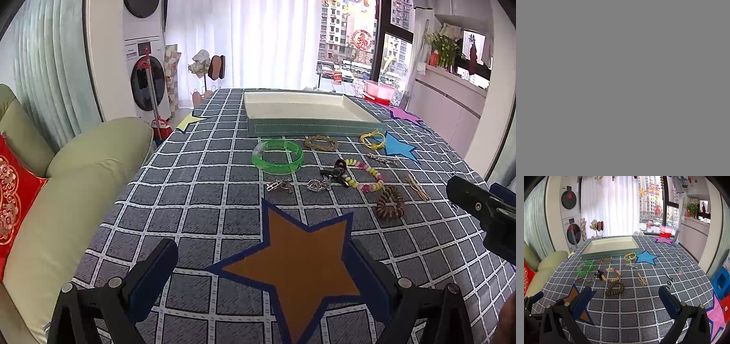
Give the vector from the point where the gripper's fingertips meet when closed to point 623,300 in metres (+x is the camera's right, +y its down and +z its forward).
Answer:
(-0.006, 0.059, 0.064)

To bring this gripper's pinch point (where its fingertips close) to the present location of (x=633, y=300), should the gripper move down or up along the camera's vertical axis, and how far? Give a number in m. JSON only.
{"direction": "down", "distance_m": 0.059}

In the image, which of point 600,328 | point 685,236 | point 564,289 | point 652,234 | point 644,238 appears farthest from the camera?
point 652,234

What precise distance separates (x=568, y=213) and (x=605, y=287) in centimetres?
178.1

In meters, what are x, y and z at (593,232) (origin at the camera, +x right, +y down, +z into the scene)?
(-0.881, -0.891, 1.962)

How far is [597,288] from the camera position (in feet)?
0.74

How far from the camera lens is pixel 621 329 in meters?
0.13

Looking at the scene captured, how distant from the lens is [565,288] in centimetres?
21.7

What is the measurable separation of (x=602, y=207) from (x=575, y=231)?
90.5 centimetres

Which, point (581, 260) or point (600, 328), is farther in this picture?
point (581, 260)

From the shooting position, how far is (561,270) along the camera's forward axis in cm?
30.3

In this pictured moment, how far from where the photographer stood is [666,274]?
0.26 meters

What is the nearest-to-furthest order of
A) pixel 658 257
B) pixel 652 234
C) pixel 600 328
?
pixel 600 328 < pixel 658 257 < pixel 652 234

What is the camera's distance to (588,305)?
177 millimetres

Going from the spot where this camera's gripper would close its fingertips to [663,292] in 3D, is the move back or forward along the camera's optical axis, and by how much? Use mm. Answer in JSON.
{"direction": "back", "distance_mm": 43}

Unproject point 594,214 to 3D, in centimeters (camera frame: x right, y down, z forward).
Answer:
(-80.5, -133.2, 168.9)

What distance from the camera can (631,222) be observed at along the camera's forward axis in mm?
1772

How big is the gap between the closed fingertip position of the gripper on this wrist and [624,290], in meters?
0.10

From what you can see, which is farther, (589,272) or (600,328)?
(589,272)

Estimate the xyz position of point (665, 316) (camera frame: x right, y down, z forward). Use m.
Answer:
(0.100, 0.127, 0.143)

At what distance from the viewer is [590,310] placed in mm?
167

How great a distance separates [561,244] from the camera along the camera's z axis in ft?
2.78

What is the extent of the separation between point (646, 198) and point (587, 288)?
230.1 cm

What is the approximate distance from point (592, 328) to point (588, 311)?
1.94 inches

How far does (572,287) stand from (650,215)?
2.25 m

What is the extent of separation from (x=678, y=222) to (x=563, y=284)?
8.394 ft

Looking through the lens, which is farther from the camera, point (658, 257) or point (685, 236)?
point (685, 236)
